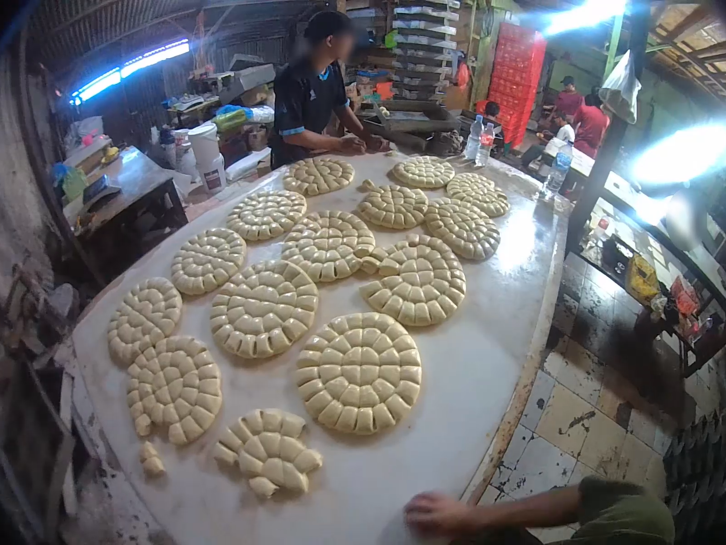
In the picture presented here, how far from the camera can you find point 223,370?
1.759ft

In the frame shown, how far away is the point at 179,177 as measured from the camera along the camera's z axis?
7.289 ft

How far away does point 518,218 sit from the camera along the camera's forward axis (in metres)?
0.96

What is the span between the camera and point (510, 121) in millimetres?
3345

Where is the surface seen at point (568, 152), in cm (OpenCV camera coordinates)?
(97.9, -58.7, 100.4)

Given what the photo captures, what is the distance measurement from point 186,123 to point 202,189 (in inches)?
62.78

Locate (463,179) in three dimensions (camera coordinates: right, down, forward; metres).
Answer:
(0.421, -0.391, 1.093)

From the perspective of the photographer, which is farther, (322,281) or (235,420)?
(322,281)

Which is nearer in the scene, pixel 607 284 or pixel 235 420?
pixel 235 420

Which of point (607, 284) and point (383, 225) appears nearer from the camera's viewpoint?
point (383, 225)

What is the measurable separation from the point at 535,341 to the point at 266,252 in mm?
779

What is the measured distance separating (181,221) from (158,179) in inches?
12.90

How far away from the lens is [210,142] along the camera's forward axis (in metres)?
2.32

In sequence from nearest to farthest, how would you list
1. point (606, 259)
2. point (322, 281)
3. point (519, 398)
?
point (519, 398)
point (322, 281)
point (606, 259)

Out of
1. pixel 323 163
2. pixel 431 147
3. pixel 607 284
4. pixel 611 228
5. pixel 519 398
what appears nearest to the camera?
pixel 519 398

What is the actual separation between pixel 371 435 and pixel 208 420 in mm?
328

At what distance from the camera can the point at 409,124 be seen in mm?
1265

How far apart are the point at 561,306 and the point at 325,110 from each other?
2.05 m

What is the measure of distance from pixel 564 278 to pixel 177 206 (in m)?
3.00

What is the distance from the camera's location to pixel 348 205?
95.4 centimetres

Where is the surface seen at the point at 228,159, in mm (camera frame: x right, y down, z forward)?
(-1522, -1268, 2750)

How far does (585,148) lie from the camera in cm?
196.2

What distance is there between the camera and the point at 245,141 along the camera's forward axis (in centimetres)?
287.3
